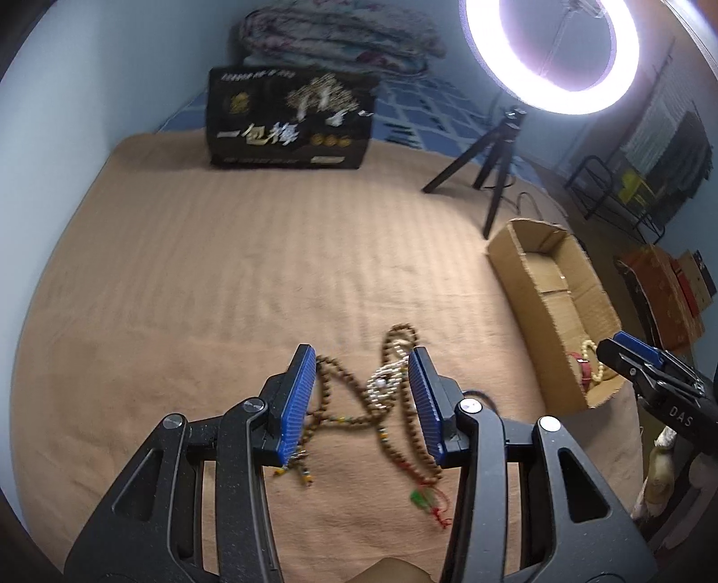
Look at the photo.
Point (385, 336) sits 26 centimeters from the camera.
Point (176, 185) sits 31 centimeters from the camera.
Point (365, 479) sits 18 centimeters from the camera.
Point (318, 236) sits 31 centimeters from the camera.
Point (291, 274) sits 28 centimeters from the camera.
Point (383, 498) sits 18 centimeters from the camera.
